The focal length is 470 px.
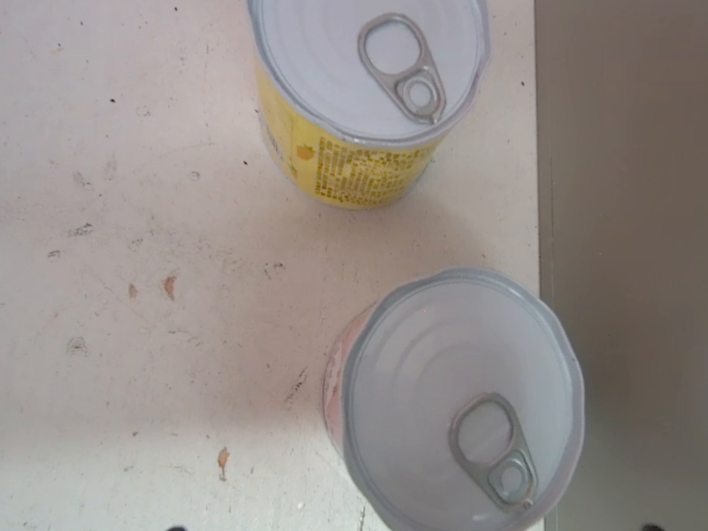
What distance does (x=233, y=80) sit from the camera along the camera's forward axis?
0.20 metres

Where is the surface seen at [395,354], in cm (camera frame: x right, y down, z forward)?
(1.2, 2.3, 12.9)

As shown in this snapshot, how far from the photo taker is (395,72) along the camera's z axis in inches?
5.68

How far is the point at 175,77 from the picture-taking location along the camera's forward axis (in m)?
0.20

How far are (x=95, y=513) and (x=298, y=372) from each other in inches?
3.13

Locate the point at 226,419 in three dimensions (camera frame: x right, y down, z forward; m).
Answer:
(-0.046, 0.054, 0.178)

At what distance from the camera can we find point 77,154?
0.614 ft

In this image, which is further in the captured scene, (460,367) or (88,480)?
(88,480)

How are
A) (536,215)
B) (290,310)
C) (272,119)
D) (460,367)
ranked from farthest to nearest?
1. (536,215)
2. (290,310)
3. (272,119)
4. (460,367)

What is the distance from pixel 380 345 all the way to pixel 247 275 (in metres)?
0.08

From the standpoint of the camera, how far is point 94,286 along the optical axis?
180 mm

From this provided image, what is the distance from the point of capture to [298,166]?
0.569 ft

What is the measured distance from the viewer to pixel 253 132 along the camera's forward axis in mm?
198

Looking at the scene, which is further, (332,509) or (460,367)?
(332,509)

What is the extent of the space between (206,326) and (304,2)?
0.357 feet

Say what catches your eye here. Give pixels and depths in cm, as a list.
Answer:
- pink can (458, 409): 12.9 cm
- yellow can (371, 47): 14.4 cm

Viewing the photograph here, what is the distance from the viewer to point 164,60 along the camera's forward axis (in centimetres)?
19.8

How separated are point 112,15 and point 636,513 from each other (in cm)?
25.2
